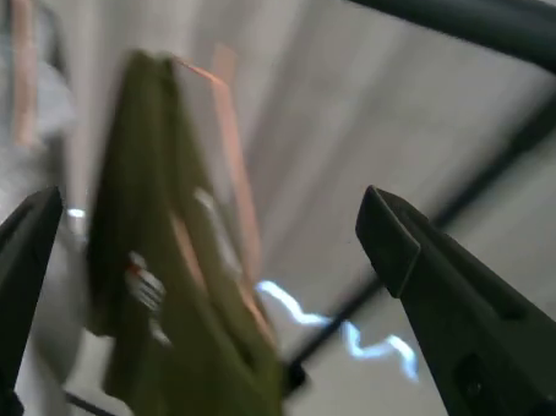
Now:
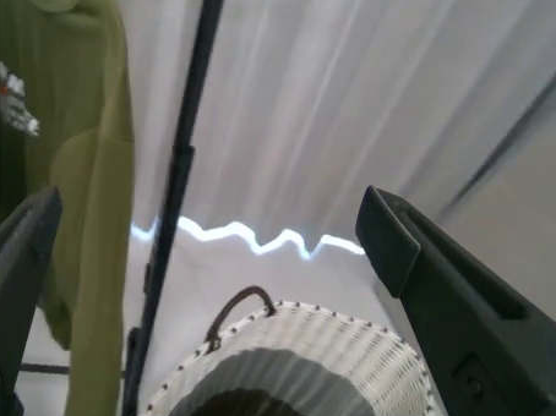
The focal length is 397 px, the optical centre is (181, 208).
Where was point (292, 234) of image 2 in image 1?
[398, 342]
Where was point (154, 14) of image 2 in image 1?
[309, 115]
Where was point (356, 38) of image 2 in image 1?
[554, 180]
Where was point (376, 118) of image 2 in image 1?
[553, 265]
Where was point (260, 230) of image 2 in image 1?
[364, 330]
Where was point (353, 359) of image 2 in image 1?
out of view
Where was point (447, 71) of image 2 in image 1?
out of view
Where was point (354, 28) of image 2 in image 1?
[554, 169]
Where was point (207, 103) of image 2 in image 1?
[342, 204]
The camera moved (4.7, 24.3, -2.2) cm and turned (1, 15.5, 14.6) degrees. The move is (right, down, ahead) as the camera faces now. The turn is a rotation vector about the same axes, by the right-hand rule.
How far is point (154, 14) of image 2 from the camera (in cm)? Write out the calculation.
Match in image 1: (309, 115)
Lens distortion: small
Corrected for the turn = (309, 115) rotated by (-1, -15.5, -14.6) degrees = (173, 111)
Parallax in y = 111 - 14 = 97 px
Pixels from centre = 111 - 208 = -97 px
Depth = (focal length × move down - pixels from centre × move ahead) / parallax = (397 × 24.3 - (-97) × (-2.2)) / 97 = (9647.1 - 213.4) / 97 = 9433.7 / 97 = 97.3 cm
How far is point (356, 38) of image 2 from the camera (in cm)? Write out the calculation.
Match in image 1: (554, 180)
Lens distortion: too large to triangulate
Depth by eye ≈ 106.3 cm
